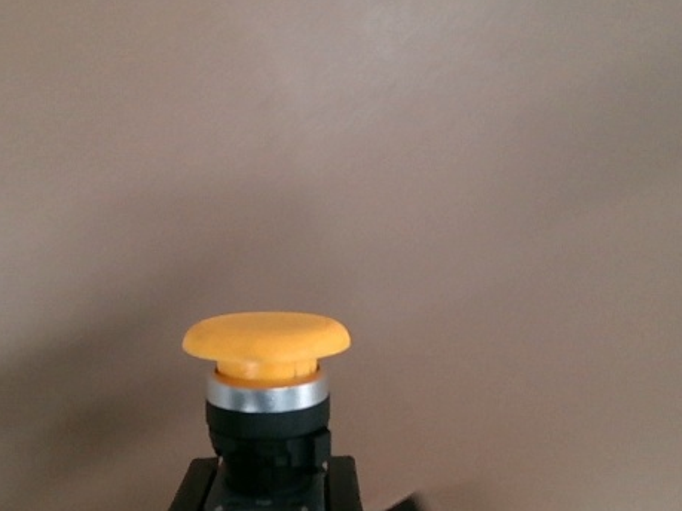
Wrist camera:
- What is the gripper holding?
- No gripper is clearly visible, so I can't tell
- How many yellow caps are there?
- One
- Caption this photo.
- A mushroom-shaped push button stands in front of a plain, softly shadowed beige surface.
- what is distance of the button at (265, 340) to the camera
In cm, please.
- ~13.0 centimetres
